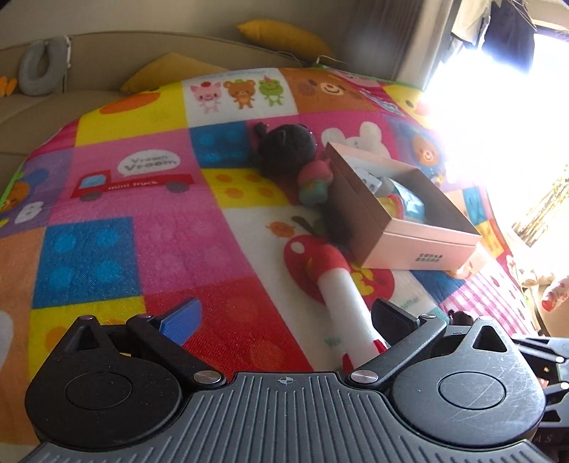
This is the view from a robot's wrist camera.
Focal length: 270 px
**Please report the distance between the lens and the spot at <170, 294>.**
About 0.183 m.

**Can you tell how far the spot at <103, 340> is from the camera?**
About 0.068 m.

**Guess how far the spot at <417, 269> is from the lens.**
About 0.308 m.

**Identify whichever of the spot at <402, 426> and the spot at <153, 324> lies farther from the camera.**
The spot at <153, 324>.

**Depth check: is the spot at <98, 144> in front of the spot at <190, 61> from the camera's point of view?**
Yes.

